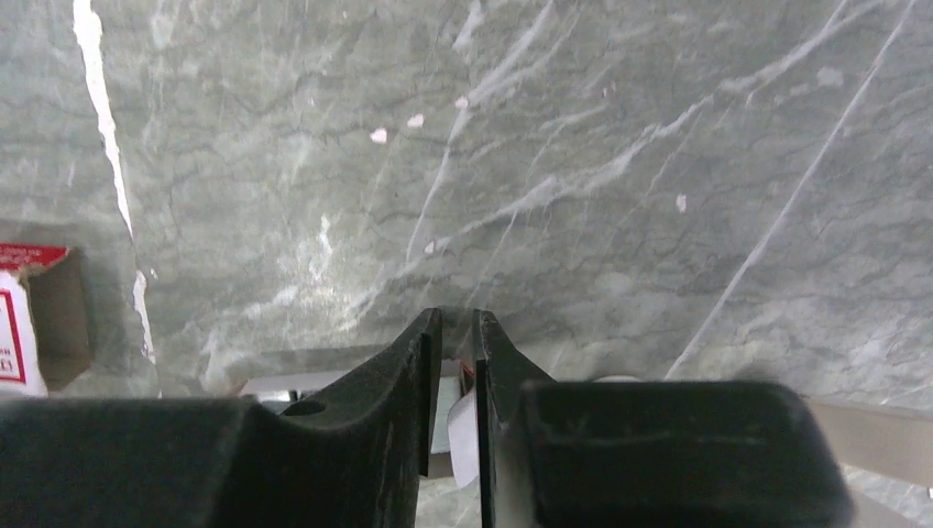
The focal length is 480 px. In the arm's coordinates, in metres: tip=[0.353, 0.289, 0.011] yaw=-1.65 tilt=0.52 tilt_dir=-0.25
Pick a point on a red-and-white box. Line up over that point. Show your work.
Red-and-white box: pixel (46, 354)
Going straight down, the gripper lands at: (456, 315)
Error right in the picture: about -0.111 m
Error up in the picture: about 0.001 m
Picture right, in the arm's axes = (cos(yaw), sin(yaw)) = (cos(-1.65), sin(-1.65)) = (-0.079, -0.997)
Picture up, in the arm's axes = (-sin(yaw), cos(yaw)) = (0.997, -0.079)
Move = error right * picture right + error up * picture up = -0.111 * (-0.079, -0.997) + 0.001 * (0.997, -0.079) = (0.010, 0.111) m
New position = tip + move = (0.353, 0.289) + (0.010, 0.111) = (0.363, 0.400) m
Length of the move = sqrt(0.010^2 + 0.111^2) = 0.111 m
Lined up before moving (within 0.02 m)? 0.111 >= 0.02, so no
